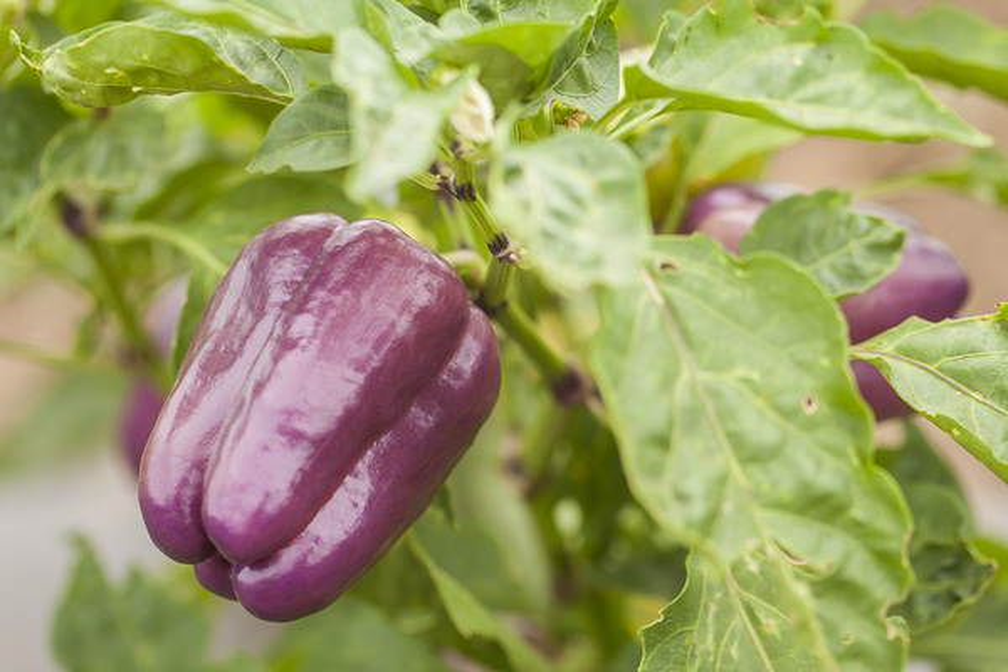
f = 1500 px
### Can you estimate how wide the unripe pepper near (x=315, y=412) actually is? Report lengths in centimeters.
6.7

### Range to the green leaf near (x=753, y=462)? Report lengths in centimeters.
31.8

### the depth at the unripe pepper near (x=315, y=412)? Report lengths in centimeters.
34.2

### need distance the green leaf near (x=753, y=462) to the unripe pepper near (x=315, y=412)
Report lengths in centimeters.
9.9

